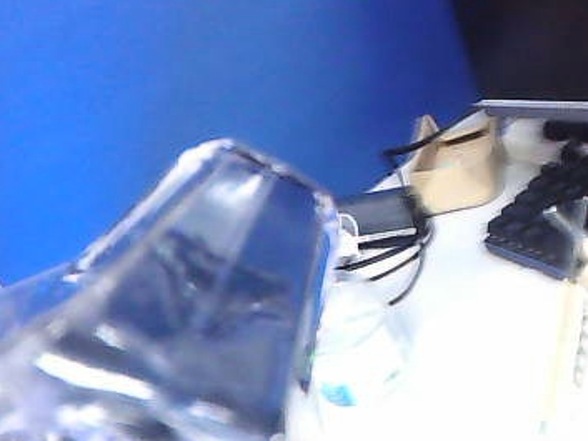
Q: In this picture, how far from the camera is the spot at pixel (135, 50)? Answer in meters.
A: 0.725
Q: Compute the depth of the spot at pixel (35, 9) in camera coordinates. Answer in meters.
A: 0.675
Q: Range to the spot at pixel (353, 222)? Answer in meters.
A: 0.770
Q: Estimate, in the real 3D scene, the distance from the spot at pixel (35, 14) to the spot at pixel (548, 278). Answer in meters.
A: 0.487
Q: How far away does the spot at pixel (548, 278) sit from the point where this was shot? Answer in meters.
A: 0.634
